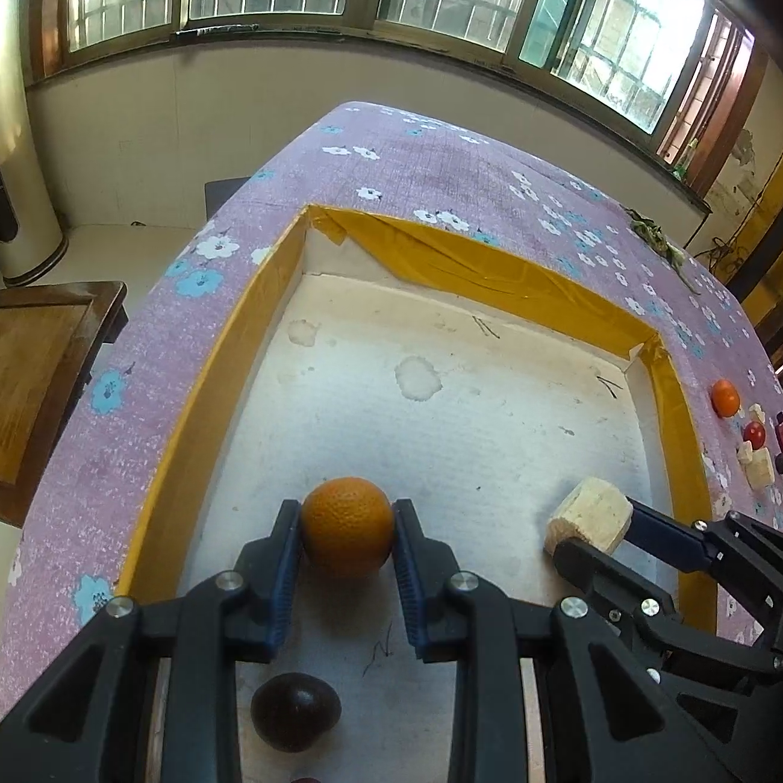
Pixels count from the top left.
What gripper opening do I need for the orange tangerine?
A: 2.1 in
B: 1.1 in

B

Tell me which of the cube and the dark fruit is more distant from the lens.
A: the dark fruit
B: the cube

B

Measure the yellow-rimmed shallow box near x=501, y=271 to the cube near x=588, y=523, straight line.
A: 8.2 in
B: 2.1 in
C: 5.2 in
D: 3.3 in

C

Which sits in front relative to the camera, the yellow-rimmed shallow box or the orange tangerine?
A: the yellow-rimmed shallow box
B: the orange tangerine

B

